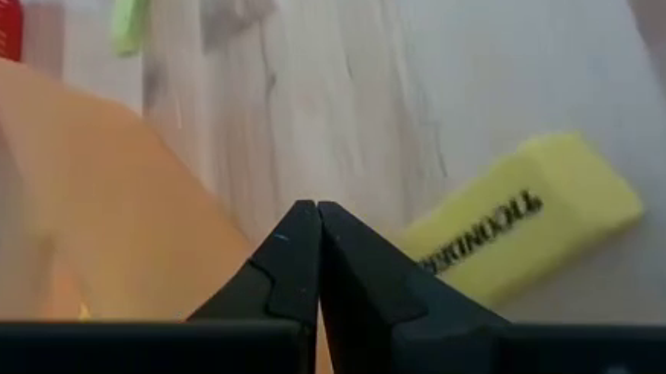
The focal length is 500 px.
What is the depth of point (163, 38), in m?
0.219
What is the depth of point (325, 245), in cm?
8.6
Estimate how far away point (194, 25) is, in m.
0.204
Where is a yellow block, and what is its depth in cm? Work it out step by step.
Pixel: (552, 200)
Endpoints: (486, 175), (551, 269)
Span in the image = √((551 - 486)² + (269 - 175)²) = 114 px
True span ≈ 2.2 cm
Distance = focal length · true span / span in the image = 500 · 2.2 / 114 = 9.6 cm
